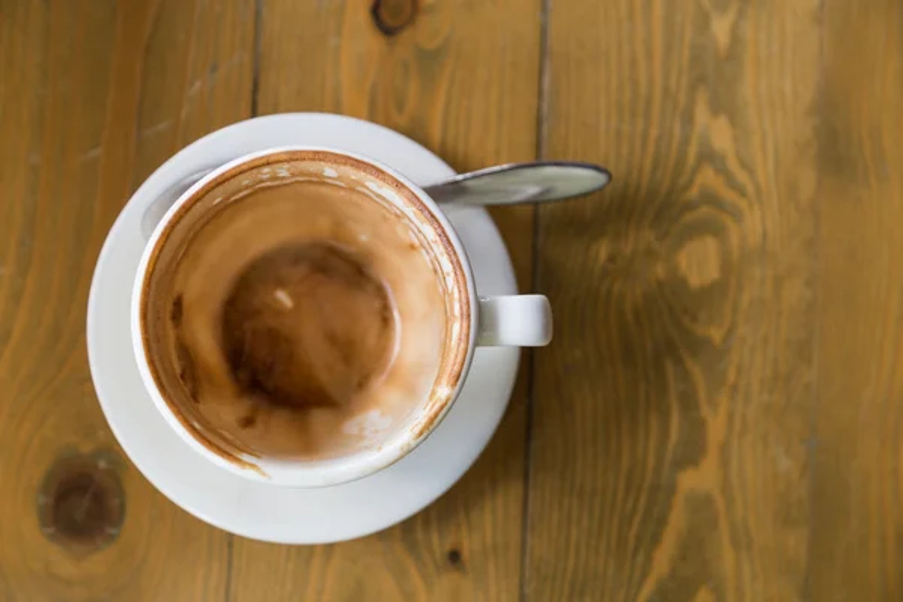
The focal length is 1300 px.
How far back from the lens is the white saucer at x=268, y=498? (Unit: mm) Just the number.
423
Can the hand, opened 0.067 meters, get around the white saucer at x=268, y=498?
no
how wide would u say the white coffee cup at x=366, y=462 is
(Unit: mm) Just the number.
99
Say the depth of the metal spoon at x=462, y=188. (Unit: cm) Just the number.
42.7
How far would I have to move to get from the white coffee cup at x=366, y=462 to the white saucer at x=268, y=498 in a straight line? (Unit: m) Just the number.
0.052
